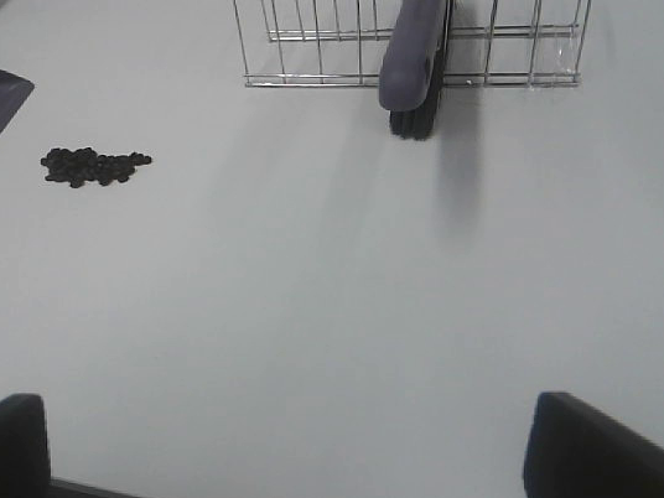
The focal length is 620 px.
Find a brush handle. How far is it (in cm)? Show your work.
Position in the image: (405, 73)
Edges: (388, 46), (433, 58)
Size in pixels = sqrt((433 - 388)**2 + (58 - 46)**2) = 47 px
Real size ~ 2.8 cm
Depth = focal length * real size / size in pixels = 620 * 2.8 / 47 = 36.9 cm
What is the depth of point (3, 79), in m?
0.66
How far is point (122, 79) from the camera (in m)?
0.63
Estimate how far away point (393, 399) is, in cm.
36.9
